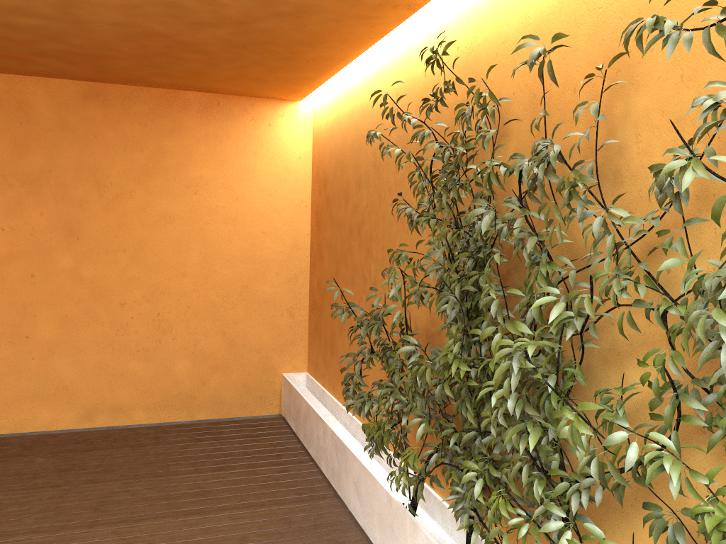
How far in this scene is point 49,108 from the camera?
17.2ft

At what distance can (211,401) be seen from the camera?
19.3ft

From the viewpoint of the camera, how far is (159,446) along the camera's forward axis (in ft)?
16.7

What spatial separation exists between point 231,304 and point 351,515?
2.53 m

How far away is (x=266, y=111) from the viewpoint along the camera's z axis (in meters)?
5.84

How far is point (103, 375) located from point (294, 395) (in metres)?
1.70

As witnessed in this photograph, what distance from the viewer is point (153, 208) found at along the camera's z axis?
18.3 feet

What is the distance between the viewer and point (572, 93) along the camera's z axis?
7.68 ft

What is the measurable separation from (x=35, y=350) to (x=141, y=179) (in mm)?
1711

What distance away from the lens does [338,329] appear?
5.17 metres

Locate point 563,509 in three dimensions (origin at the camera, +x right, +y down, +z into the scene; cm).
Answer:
(62, 74, 195)

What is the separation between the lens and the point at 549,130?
2475mm

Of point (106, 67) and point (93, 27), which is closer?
point (93, 27)

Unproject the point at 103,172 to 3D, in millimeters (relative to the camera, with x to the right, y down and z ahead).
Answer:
(-2241, -859, 5423)

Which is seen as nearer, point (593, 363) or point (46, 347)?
point (593, 363)

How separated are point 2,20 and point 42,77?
157 cm

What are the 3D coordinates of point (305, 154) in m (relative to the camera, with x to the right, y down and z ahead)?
(-0.55, -1.12, 5.98)

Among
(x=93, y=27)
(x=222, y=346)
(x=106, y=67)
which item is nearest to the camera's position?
(x=93, y=27)

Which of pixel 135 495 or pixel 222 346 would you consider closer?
pixel 135 495

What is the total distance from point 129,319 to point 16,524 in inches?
84.1

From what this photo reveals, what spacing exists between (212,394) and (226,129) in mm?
2447

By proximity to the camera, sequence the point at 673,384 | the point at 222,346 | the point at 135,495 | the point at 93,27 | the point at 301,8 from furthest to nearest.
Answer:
the point at 222,346 > the point at 135,495 > the point at 93,27 > the point at 301,8 > the point at 673,384

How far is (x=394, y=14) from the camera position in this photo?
3.44m
